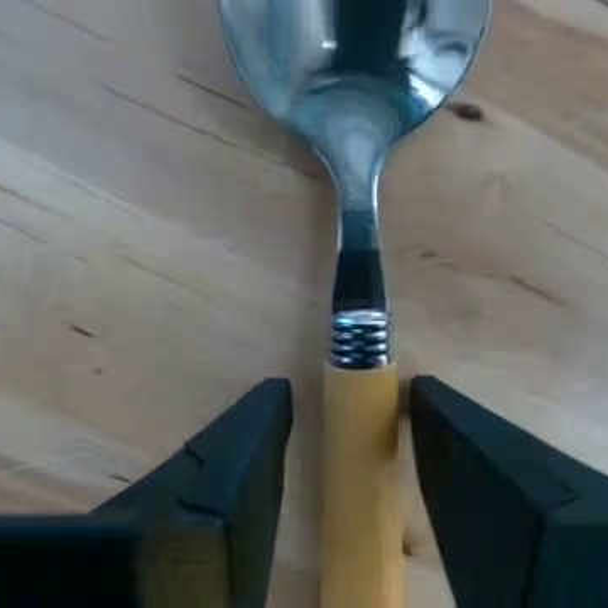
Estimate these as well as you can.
[request] Robot, is the spoon located at column 357, row 102 under 3 centimetres from your finger tips?
[reply] no
